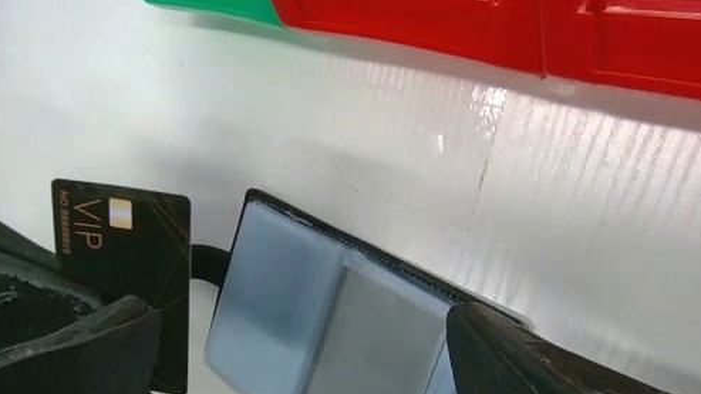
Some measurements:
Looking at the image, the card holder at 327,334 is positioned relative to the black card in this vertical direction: down.
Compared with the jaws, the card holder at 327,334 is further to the right in the image.
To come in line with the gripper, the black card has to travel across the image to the right.
